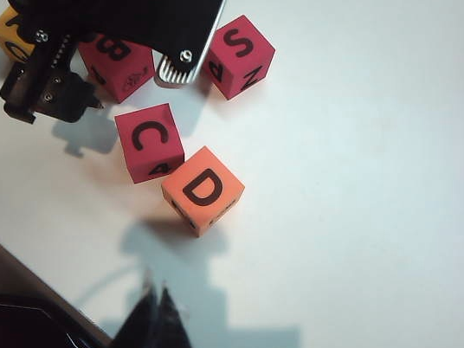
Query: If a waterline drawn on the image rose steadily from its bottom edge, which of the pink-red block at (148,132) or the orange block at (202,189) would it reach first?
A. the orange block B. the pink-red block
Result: A
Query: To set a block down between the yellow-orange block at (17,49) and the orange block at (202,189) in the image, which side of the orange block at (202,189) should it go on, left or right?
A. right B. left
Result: B
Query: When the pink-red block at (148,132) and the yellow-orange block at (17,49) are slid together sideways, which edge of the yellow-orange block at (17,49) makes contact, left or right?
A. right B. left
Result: A
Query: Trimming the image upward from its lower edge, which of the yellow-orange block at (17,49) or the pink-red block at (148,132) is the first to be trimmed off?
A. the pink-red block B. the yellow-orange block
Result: A
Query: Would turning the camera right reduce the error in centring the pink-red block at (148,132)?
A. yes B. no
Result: B
